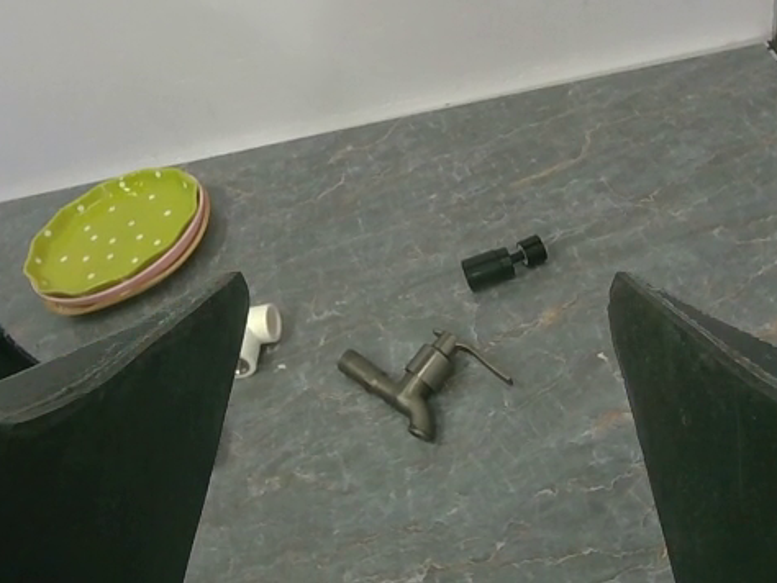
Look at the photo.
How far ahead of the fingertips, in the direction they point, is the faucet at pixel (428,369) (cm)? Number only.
12.9
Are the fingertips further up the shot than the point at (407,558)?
yes
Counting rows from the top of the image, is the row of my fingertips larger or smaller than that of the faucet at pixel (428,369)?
smaller
